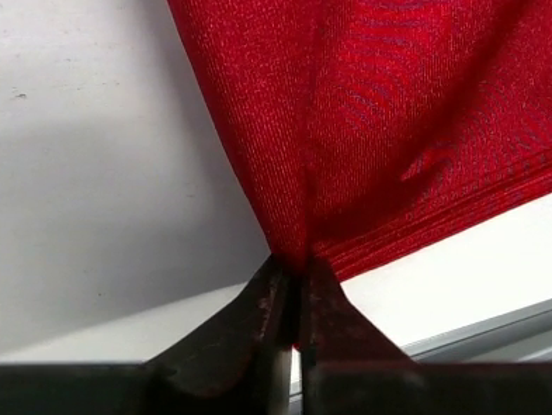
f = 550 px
which of pixel x=183, y=3 and pixel x=198, y=266 does the camera see from farther away Pixel x=198, y=266
which of pixel x=270, y=37 and pixel x=500, y=203 does the camera see from farther away Pixel x=500, y=203
which of pixel x=170, y=294 and pixel x=56, y=170 does the camera see from farther away Pixel x=170, y=294
Depth to pixel x=547, y=79, please. 0.145 meters
